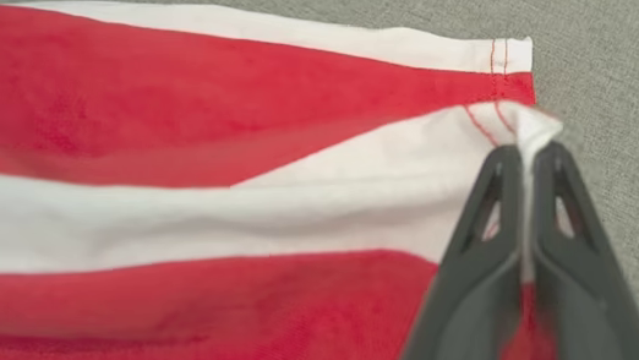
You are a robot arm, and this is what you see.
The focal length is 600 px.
Prompt: I'd like the distance from the camera to the surface at x=298, y=113.
(A) 22.7 cm (B) 11.7 cm
Response: A

Prompt: I'd like the distance from the camera to the surface at x=44, y=30.
(A) 49.0 cm (B) 25.3 cm (C) 13.0 cm (D) 6.7 cm
Response: B

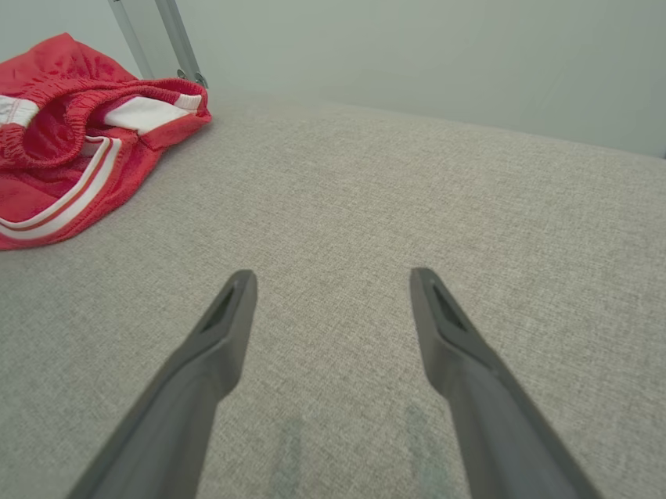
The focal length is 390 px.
Prompt: I'd like the distance from the camera to the surface at x=256, y=368.
(A) 11.9 cm (B) 17.6 cm (C) 8.1 cm
Response: B

Prompt: I'd like the distance from the camera to the garment @ x=45, y=148.
(A) 59.0 cm (B) 28.6 cm (C) 121.8 cm
Response: B

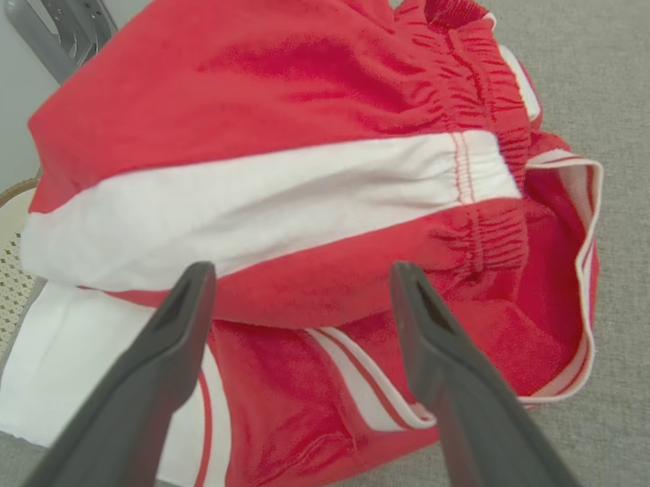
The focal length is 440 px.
Prompt: I'd like the distance from the camera to the surface at x=105, y=302.
(A) 41.5 cm (B) 20.8 cm
Response: B

Prompt: I'd like the distance from the camera to the surface at x=445, y=200.
(A) 3.0 cm (B) 13.4 cm (C) 6.4 cm
Response: B

